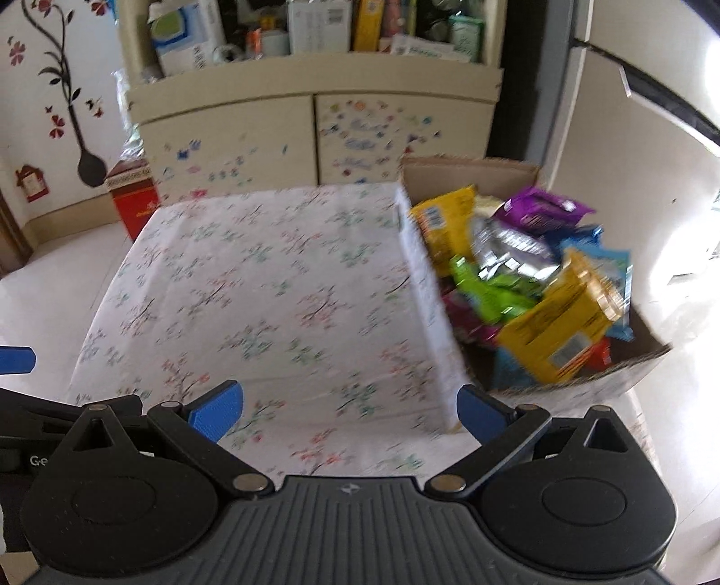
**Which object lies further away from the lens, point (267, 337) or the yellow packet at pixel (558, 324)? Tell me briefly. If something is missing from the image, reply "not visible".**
Farther: point (267, 337)

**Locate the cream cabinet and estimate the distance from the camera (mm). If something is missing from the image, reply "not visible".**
(311, 126), 417 millimetres

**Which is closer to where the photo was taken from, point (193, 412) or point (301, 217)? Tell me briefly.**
Point (193, 412), I think.

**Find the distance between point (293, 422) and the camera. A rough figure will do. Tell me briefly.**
I'd say 248 millimetres.

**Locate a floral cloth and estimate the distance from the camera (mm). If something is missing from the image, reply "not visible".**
(252, 293), 337 millimetres

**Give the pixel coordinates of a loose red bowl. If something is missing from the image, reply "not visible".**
not visible

